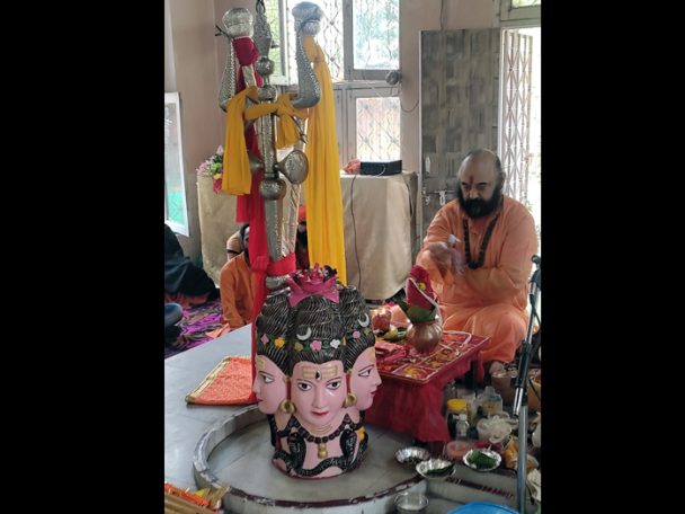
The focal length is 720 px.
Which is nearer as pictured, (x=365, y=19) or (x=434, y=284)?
(x=434, y=284)

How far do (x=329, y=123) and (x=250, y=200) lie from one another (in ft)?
2.18

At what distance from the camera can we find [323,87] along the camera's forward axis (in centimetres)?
406

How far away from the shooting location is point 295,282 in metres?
3.62

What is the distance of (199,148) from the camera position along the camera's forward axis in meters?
8.97

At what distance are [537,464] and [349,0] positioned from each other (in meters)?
5.96

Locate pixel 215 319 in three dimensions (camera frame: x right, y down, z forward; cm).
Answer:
(-133, 66, 760)

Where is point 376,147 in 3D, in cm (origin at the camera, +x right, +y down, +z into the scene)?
(39, -124, 811)

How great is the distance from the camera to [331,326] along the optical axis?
348 cm

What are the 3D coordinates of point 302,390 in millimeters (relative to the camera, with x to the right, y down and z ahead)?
(-193, 644, 3480)

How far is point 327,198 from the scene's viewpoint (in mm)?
4131

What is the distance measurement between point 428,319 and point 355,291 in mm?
645

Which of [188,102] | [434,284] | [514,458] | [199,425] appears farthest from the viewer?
[188,102]

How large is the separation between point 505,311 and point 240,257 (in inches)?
112

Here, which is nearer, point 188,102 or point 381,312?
point 381,312

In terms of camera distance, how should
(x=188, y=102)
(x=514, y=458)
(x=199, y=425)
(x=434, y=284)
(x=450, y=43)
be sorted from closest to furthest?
1. (x=514, y=458)
2. (x=199, y=425)
3. (x=434, y=284)
4. (x=450, y=43)
5. (x=188, y=102)

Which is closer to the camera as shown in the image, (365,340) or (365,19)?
(365,340)

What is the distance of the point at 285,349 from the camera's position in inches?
140

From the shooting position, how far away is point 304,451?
361 centimetres

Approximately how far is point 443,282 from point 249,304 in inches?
92.8

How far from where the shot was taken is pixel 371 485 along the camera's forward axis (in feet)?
11.8

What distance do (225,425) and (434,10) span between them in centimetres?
498

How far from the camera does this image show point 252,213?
4.30 metres
